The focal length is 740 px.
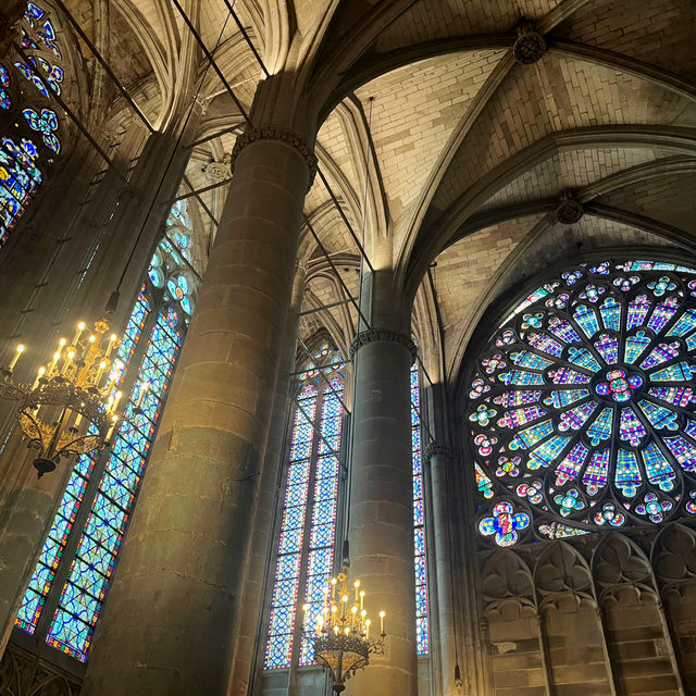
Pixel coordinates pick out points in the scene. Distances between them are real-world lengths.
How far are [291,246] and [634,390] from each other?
10.7m

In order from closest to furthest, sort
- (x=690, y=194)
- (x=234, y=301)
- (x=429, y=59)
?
(x=234, y=301), (x=429, y=59), (x=690, y=194)

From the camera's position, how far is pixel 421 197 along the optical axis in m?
14.2

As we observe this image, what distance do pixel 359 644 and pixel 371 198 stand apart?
8.92 m

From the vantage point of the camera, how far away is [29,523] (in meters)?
8.45

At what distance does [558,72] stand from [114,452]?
36.5ft

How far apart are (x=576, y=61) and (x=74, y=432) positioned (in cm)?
1166

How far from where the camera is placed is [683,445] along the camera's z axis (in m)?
14.9

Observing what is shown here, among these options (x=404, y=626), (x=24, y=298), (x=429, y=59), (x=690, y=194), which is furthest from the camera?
(x=690, y=194)

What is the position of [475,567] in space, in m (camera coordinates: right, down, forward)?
(2.52, 4.32, 14.63)

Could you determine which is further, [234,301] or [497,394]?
[497,394]

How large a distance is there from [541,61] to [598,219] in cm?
493

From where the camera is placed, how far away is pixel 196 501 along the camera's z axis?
5719 mm

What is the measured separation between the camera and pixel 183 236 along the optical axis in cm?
1767

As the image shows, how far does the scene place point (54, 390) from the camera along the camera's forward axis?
7.09 meters

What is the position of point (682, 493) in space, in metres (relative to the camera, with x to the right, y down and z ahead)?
(6.35, 2.76, 14.10)

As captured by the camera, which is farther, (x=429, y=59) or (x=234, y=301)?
(x=429, y=59)

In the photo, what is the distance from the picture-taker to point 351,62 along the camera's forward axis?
425 inches

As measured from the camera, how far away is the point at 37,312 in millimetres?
10719

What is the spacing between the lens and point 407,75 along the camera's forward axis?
14102 millimetres

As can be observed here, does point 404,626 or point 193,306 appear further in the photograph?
point 193,306

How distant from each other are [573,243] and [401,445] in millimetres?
9499

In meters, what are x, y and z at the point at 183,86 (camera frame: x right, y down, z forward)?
(-2.90, -4.60, 13.08)
